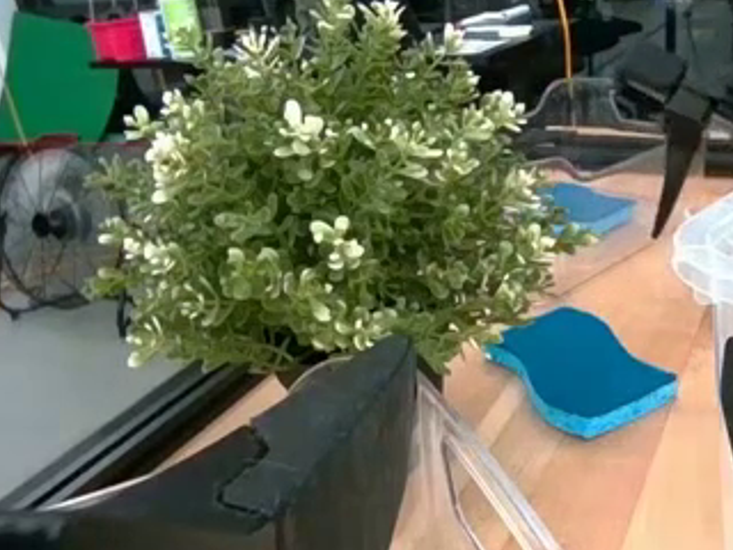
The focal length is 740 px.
Input: How much distance lies between pixel (136,179) and pixel (642,473), point to point (m)?
Output: Approximately 0.254 metres
Input: How much distance lies between pixel (511,30) and pixel (598,347), point to point (m)?
Output: Approximately 2.050 metres
Input: How much distance lies between pixel (477,399) and pixel (285,285), point to point (m)?
Output: Approximately 0.184 metres
Input: From where this photo was taken, how far away is pixel (598,347) (m)?
Output: Approximately 0.428 metres
Input: depth of pixel (477,399)
Use m.
Output: Approximately 0.417 metres
Input: What's the camera depth reading for pixel (136,179) (m)?
Output: Approximately 0.288 metres
